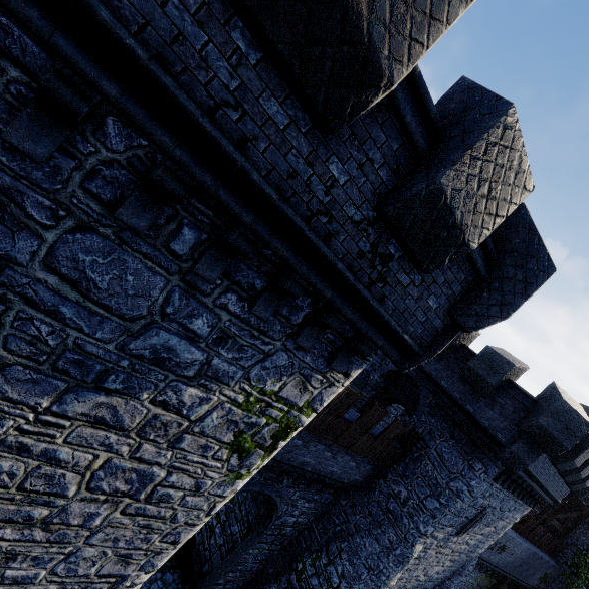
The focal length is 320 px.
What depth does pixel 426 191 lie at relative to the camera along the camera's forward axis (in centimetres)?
367

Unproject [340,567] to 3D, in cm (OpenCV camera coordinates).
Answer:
(193, 1137, 1359)

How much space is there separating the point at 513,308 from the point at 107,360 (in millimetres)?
6334

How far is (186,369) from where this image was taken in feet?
15.7

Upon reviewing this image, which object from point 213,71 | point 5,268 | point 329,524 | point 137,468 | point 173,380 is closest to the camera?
point 213,71

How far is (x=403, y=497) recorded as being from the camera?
13.8 metres

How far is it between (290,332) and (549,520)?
3385 cm

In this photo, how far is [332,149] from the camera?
138 inches

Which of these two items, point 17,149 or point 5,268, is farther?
point 5,268

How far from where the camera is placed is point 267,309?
462 centimetres

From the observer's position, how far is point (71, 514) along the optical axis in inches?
210

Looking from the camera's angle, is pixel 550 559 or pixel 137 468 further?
pixel 550 559

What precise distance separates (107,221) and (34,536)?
5.35m

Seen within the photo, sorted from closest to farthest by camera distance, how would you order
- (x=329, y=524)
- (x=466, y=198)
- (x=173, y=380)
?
(x=466, y=198) → (x=173, y=380) → (x=329, y=524)

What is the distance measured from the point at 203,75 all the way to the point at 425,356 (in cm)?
541

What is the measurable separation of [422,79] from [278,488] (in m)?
14.5

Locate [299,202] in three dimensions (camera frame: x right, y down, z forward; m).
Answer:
(0.06, -1.05, 3.66)

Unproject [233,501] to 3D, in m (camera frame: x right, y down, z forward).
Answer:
(-2.99, 10.23, 16.26)

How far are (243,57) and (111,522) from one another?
7.26m

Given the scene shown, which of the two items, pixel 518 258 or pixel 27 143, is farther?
pixel 518 258

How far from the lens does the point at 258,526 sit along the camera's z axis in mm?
14332

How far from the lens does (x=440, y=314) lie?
18.4 feet

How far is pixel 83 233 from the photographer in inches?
137
